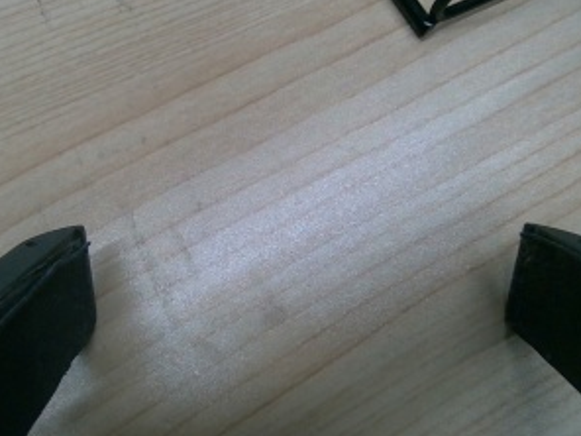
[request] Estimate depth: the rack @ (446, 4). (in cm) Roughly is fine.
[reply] 12 centimetres.
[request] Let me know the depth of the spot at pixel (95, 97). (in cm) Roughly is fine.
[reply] 11 centimetres.
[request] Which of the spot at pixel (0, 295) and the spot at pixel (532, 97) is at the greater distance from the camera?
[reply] The spot at pixel (532, 97).
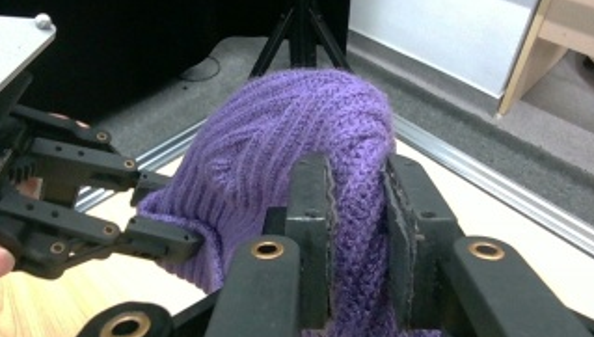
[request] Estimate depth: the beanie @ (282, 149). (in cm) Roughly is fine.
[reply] 14 centimetres.
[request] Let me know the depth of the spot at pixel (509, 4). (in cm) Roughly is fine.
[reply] 119 centimetres.
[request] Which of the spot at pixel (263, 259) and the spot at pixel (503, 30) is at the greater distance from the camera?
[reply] The spot at pixel (503, 30).
